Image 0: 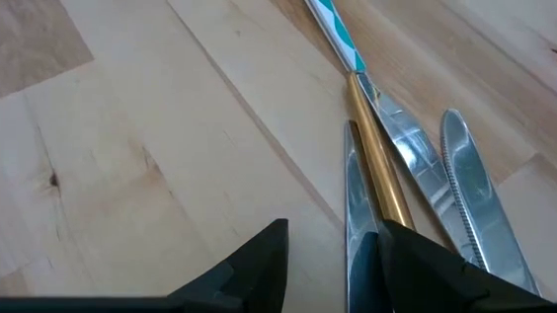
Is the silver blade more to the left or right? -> right
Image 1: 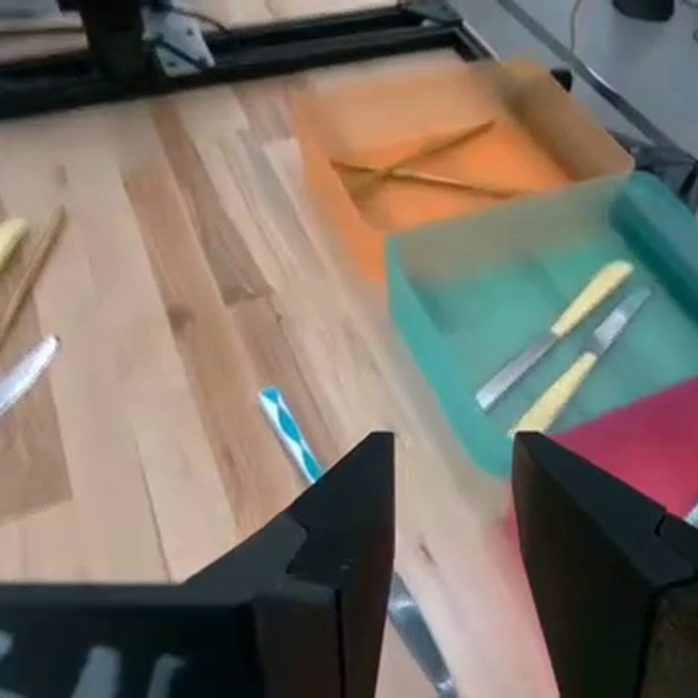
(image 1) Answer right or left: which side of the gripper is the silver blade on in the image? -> left
